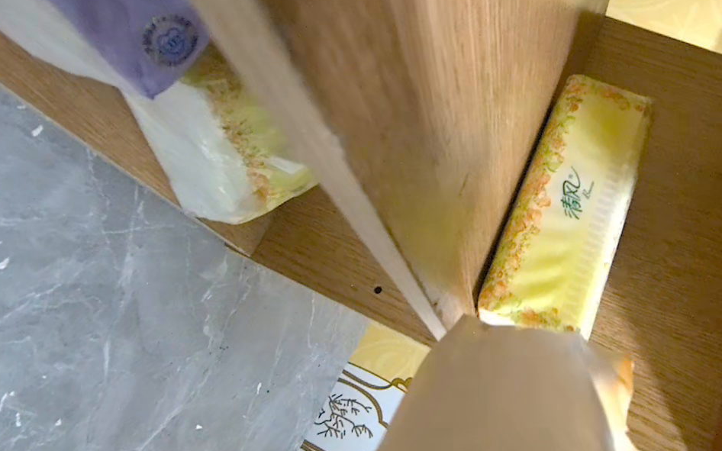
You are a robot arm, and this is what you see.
**Question:** is pixel column 385, row 358 further away than 37 cm from cam
Return a boolean.
**Answer:** True

**Question:** Report the depth value at pixel column 37, row 340. Answer in cm.
**Answer:** 27.6

**Question:** As seen in the photo, which lies farther from the camera: pixel column 666, row 381 or pixel column 519, row 297?
**Answer:** pixel column 666, row 381

**Question:** From where this photo was taken, how far away is pixel column 495, row 276 in cm?
**Answer:** 21.8

